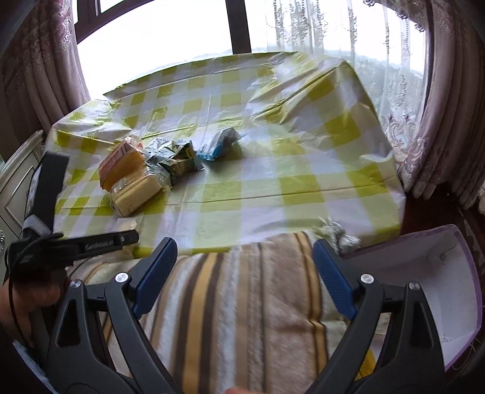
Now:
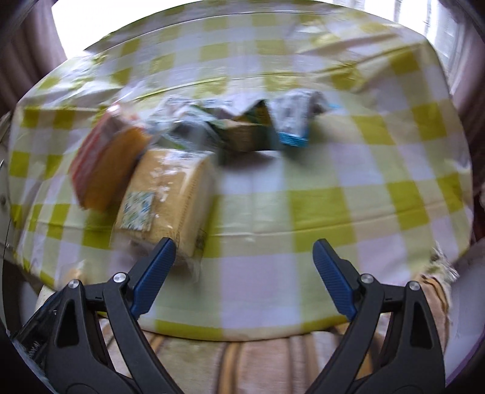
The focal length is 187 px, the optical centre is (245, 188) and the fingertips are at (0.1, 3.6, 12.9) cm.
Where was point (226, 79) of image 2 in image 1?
[195, 126]
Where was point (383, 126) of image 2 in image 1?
[298, 143]
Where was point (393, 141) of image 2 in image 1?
[303, 151]
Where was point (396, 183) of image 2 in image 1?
[289, 177]
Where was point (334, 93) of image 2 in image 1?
[264, 127]
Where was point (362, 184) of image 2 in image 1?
[256, 179]
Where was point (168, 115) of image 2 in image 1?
[155, 149]
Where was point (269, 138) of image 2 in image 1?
[196, 164]
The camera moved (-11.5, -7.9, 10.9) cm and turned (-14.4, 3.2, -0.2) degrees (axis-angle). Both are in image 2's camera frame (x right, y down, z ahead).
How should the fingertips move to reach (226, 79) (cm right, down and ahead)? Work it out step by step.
In image 1: (195, 126)
Lens distortion: too large to triangulate
Depth by eye: about 26.6 cm
Right of the camera: about -3.2 cm
Down from the camera: about -17.8 cm
From the fingertips = (right, down, depth) - fingertips = (-3.2, -17.8, 26.6) - (0.1, 3.6, 12.9) = (-3.3, -21.4, 13.7) cm
Between the fingers? no
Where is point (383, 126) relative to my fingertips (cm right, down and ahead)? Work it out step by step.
In image 1: (298, 143)
Lens distortion: too large to triangulate
Depth by eye: about 19.9 cm
Right of the camera: about 19.3 cm
Down from the camera: about -8.7 cm
From the fingertips = (right, down, depth) - fingertips = (19.3, -8.7, 19.9) - (0.1, 3.6, 12.9) = (19.2, -12.3, 7.0) cm
Between the fingers? no
